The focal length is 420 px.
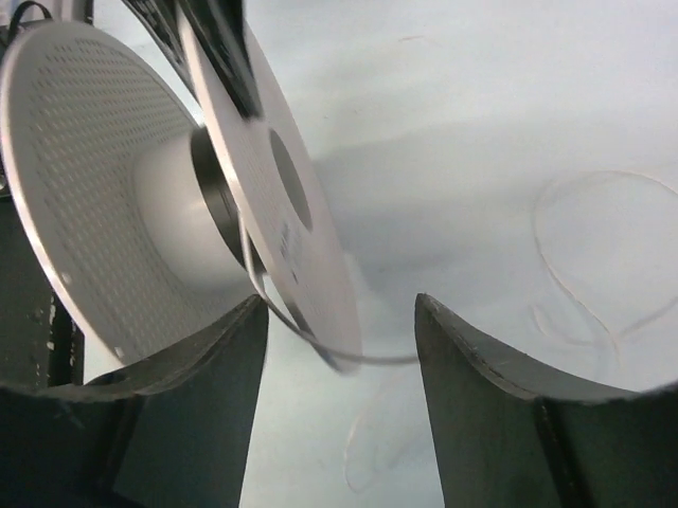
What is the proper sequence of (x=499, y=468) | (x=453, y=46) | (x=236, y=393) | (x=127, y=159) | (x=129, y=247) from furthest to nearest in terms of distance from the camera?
(x=453, y=46)
(x=127, y=159)
(x=129, y=247)
(x=236, y=393)
(x=499, y=468)

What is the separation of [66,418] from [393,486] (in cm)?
27.4

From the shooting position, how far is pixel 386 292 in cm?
32.0

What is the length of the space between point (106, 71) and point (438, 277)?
248 mm

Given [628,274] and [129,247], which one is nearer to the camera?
[129,247]

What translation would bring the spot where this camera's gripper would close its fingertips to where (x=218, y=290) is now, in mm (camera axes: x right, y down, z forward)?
(-61, 0, 56)

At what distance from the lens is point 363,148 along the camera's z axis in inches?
14.33

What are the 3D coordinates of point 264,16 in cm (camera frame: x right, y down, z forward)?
(-8.1, -24.7, 42.1)

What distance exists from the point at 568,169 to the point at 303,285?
0.300 m

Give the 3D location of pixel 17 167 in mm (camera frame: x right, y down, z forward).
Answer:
(-97, -27, 122)

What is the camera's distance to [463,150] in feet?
1.181

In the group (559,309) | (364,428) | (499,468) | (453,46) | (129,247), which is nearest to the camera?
(499,468)

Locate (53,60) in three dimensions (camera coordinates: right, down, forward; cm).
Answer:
(-10.9, -7.4, 15.4)

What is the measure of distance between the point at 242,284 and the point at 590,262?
270mm

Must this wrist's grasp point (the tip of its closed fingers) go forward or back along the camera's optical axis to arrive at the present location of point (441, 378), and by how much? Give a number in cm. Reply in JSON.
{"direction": "back", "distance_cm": 4.0}

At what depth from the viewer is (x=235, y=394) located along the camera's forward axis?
105 mm

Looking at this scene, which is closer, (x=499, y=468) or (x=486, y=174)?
(x=499, y=468)

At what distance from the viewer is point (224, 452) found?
9.5 cm

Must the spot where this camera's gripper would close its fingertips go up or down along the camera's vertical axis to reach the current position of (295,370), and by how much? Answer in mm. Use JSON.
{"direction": "down", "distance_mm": 66}

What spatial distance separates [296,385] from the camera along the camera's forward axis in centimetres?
29.8

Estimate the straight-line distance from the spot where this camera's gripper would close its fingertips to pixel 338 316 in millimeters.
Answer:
45

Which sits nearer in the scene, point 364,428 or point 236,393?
point 236,393

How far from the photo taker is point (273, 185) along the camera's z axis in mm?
155

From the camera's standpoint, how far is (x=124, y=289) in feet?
0.483

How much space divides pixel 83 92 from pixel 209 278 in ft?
0.301

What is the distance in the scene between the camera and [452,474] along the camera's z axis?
0.325 ft

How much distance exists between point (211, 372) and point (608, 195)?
364 mm
